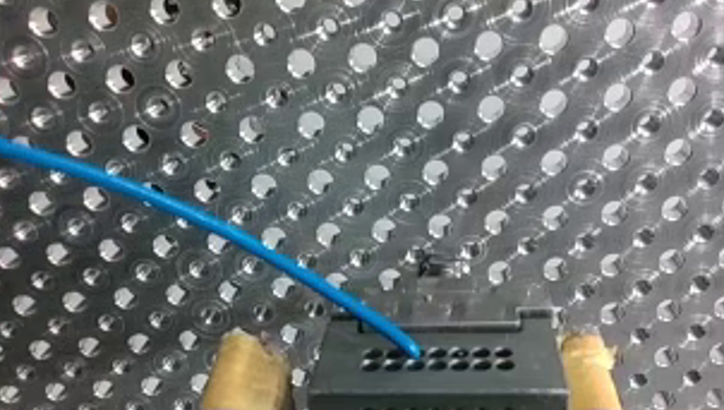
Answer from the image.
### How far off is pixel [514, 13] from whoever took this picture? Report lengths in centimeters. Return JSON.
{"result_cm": 22.2}

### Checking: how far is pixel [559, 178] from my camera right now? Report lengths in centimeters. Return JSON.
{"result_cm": 23.9}

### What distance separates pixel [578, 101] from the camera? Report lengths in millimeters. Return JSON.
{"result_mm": 230}

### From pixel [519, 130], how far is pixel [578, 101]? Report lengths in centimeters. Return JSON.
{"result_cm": 2.1}

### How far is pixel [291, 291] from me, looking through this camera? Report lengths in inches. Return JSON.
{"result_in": 10.4}

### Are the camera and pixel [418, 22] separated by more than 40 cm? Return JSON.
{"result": false}

